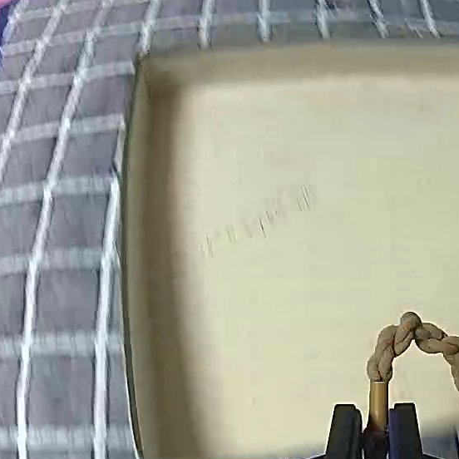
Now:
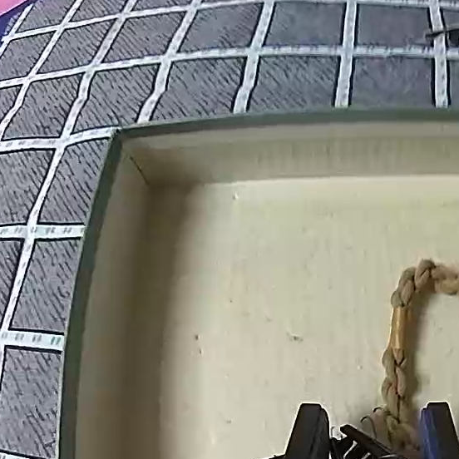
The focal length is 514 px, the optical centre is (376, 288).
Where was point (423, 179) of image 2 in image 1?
[317, 83]
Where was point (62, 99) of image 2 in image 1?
[74, 54]
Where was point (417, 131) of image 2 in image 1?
[312, 52]
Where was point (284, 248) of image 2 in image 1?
[238, 121]
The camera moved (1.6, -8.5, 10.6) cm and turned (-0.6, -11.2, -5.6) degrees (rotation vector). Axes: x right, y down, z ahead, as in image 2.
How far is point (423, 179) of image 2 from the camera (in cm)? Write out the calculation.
Same point in image 1: (317, 83)
Lens distortion: too large to triangulate
Estimated depth ~ 17.5 cm
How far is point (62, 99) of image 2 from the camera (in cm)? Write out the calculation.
Same point in image 1: (74, 54)
Lens distortion: too large to triangulate
Estimated depth ~ 18.8 cm
